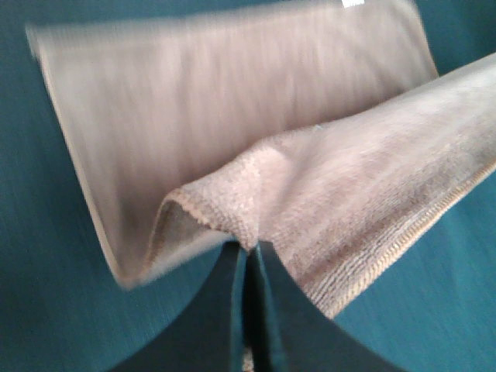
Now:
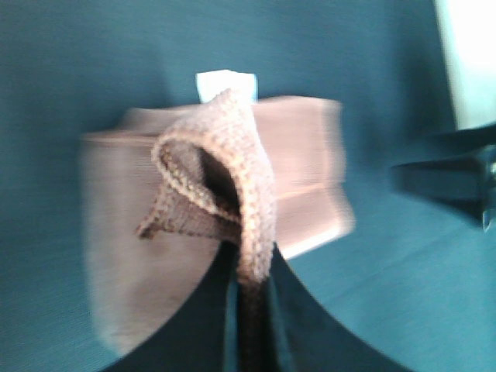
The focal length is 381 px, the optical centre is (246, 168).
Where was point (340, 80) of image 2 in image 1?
out of view
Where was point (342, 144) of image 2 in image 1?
[418, 43]
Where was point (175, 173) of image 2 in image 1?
moved
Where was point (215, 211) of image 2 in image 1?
moved
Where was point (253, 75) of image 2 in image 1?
out of view
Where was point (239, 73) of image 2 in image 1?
out of view
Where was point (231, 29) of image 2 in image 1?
out of view
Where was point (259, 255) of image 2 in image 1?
moved
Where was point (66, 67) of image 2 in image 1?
out of view
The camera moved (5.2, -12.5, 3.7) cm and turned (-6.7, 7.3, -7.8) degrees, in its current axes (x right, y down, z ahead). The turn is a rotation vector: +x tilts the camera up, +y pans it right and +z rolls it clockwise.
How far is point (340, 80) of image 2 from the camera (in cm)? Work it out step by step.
Same point in image 1: out of view, so can't triangulate
Depth by eye ≈ 34.7 cm
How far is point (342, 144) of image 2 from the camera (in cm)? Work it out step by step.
Same point in image 1: (418, 43)
Lens distortion: small
Corrected for the turn = (418, 43) rotated by (6.7, -7.3, 7.8) degrees = (386, 21)
Disparity in y = 21 − 144 = -123 px
Pixels from centre = 21 − 168 = -147 px
Depth = (focal length × move down − pixels from centre × move ahead) ÷ disparity = (381 × (-12.5) − (-147) × 3.7) ÷ (-123) = (-4762.5 − (-543.9)) ÷ (-123) = -4218.6 ÷ (-123) = 34.3 cm
